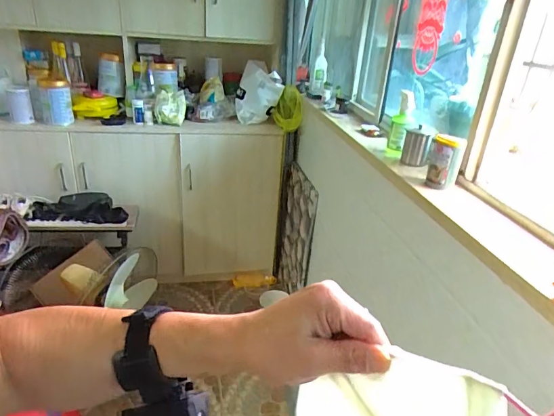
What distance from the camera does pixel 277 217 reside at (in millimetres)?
2328

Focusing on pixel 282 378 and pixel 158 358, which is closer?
pixel 282 378

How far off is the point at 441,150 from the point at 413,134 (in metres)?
0.204

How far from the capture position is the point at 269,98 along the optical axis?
2133mm

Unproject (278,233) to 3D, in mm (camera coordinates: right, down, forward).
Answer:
(6, 148, 2356)

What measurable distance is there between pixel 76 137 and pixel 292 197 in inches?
42.68

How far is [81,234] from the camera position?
5.817ft

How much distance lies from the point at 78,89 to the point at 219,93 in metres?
0.644

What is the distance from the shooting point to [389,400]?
0.274 m

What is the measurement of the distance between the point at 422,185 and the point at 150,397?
2.760 ft

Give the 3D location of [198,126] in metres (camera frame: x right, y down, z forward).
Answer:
(-0.380, -0.393, 1.947)

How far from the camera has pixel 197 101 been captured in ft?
6.974

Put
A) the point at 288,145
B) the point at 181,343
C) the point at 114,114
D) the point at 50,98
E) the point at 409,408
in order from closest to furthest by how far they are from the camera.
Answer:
1. the point at 409,408
2. the point at 181,343
3. the point at 50,98
4. the point at 114,114
5. the point at 288,145

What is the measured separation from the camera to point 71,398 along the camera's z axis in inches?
13.00

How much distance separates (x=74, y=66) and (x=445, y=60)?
202.0 centimetres

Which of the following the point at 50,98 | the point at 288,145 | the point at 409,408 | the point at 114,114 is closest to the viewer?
the point at 409,408

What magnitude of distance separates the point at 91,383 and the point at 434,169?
873 millimetres

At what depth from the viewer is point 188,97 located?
208.8cm

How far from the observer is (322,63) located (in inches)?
104.93

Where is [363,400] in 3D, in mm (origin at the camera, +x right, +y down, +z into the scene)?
(61, 136, 286)

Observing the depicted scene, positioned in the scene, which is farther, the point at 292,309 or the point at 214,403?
the point at 214,403

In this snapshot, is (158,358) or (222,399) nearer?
(158,358)

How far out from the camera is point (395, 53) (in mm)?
1600
